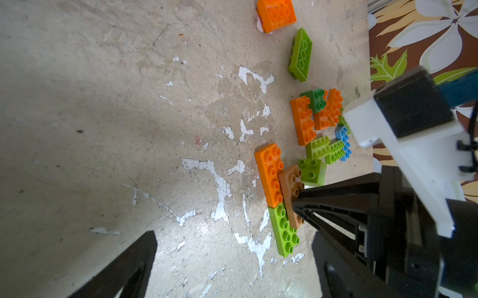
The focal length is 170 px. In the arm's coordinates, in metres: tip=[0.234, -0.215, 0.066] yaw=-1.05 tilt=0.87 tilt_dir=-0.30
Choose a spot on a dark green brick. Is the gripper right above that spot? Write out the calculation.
Dark green brick: pixel (316, 99)
Spot straight below the gripper: (192, 216)
Error right in the image ≈ 0.185 m
Error up in the image ≈ 0.128 m
Image right, in the arm's axes = (cos(yaw), sin(yaw)) = (cos(-1.05), sin(-1.05)) = (0.498, -0.867)
Image up, in the arm's axes = (-sin(yaw), cos(yaw)) = (0.867, 0.498)
Move = error right × image right + error up × image up = 0.185 × (0.498, -0.867) + 0.128 × (0.867, 0.498) = (0.203, -0.097) m
New position = tip + move = (0.234, -0.215) + (0.203, -0.097) = (0.437, -0.312) m
Length of the move = √(0.203² + (-0.097)²) = 0.225 m
Lined up (within 0.02 m)? 0.225 ≥ 0.02, so no
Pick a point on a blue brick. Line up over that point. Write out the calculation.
Blue brick: pixel (347, 148)
Spot straight below the gripper: (192, 216)
Error right in the image ≈ 0.341 m
Error up in the image ≈ 0.065 m
Image right, in the arm's axes = (cos(yaw), sin(yaw)) = (cos(-1.05), sin(-1.05)) = (0.498, -0.867)
Image up, in the arm's axes = (-sin(yaw), cos(yaw)) = (0.867, 0.498)
Move = error right × image right + error up × image up = 0.341 × (0.498, -0.867) + 0.065 × (0.867, 0.498) = (0.226, -0.263) m
New position = tip + move = (0.234, -0.215) + (0.226, -0.263) = (0.460, -0.478) m
Length of the move = √(0.226² + (-0.263)²) = 0.347 m
Lined up before moving (within 0.02 m)? 0.347 ≥ 0.02, so no
